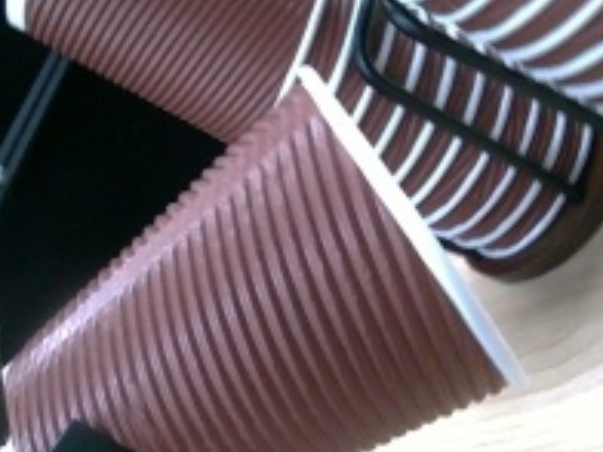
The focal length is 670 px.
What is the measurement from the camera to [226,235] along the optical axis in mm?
133

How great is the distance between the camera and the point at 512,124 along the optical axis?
0.28m

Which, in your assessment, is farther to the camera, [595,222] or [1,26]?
[1,26]

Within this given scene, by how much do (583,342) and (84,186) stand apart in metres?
1.08

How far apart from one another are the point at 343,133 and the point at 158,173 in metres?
1.19

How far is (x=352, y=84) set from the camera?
10.31 inches

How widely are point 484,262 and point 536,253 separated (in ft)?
0.11

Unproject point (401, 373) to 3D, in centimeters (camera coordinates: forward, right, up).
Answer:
(12.8, 1.9, -2.9)

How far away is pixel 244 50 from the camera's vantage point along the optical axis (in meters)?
0.26

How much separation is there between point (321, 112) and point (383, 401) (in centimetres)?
5.8

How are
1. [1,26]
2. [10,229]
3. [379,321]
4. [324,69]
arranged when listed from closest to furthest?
[379,321] → [324,69] → [10,229] → [1,26]

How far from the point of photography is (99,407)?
5.42 inches

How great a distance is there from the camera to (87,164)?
1.22 metres

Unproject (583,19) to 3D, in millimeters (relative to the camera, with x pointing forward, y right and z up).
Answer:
(203, 82, 60)

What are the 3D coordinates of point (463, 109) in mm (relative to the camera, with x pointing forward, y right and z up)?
(273, 64, 46)

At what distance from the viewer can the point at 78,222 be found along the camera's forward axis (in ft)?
3.88

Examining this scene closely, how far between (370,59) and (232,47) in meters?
0.05

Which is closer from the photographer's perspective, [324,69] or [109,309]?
[109,309]

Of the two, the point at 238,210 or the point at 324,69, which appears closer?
the point at 238,210

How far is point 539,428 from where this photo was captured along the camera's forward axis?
0.873 feet

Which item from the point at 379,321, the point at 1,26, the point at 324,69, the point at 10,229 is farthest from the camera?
the point at 1,26

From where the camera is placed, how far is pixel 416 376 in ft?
0.42

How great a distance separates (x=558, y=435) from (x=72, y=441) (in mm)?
194
